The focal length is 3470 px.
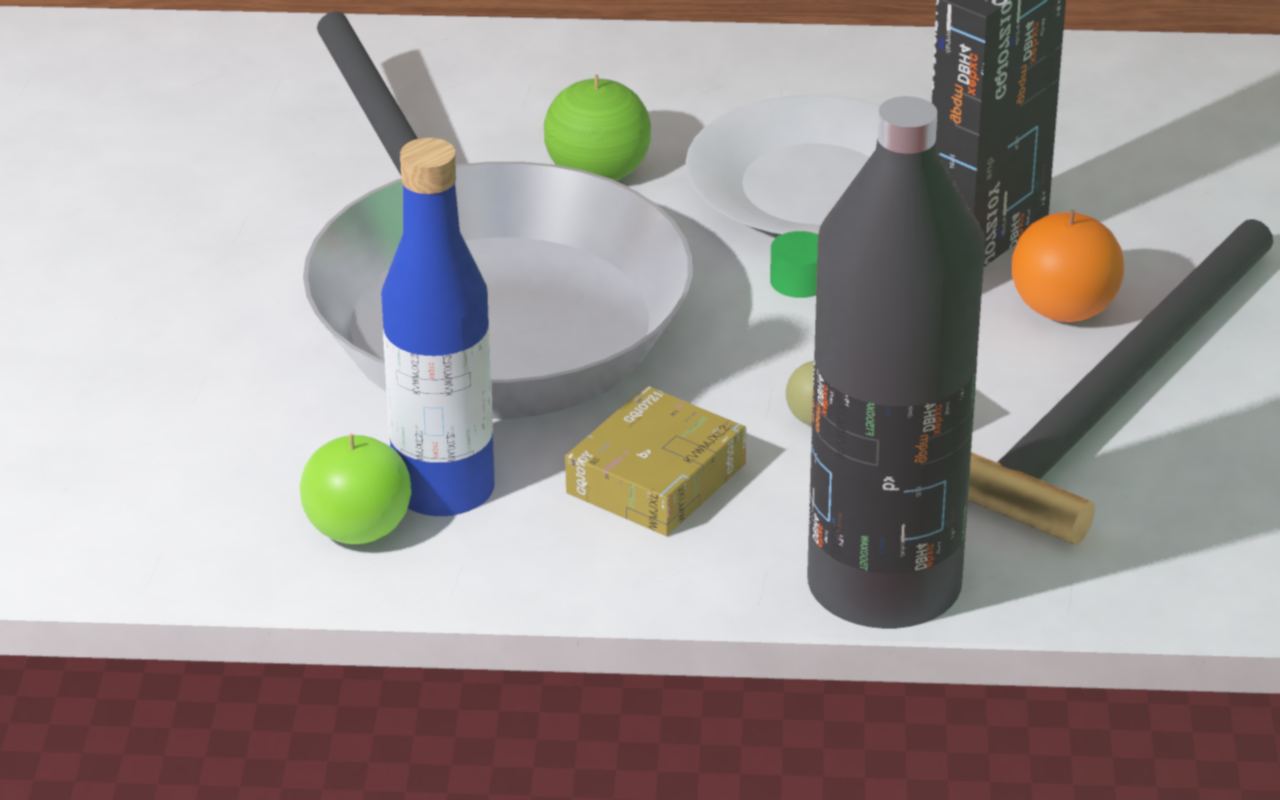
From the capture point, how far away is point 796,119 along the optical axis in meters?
2.335

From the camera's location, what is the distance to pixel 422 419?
1.973m

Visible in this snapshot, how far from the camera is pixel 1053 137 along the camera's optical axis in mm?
2217

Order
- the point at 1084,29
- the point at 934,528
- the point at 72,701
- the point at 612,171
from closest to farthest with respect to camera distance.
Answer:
1. the point at 934,528
2. the point at 612,171
3. the point at 1084,29
4. the point at 72,701

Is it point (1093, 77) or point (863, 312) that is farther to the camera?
point (1093, 77)

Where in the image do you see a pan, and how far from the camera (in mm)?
[534,252], 2223 mm

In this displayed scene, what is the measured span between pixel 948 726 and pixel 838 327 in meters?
1.035

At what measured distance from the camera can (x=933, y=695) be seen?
2838mm

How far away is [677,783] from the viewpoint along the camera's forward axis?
275.5 centimetres

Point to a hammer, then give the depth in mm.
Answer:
(1101, 391), 2070 mm

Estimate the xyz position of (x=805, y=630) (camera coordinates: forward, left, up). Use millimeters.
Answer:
(1932, -92, -128)

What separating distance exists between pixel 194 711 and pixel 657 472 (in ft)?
3.055

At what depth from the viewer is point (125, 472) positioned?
2.048m

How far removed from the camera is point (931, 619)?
1938mm

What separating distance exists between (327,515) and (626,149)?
0.410m

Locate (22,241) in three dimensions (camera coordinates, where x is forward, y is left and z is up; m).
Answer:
(2.243, 0.399, 0.102)

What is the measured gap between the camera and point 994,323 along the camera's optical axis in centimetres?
216.6

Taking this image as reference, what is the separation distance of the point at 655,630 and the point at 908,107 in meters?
0.341

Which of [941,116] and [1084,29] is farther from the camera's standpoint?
[1084,29]
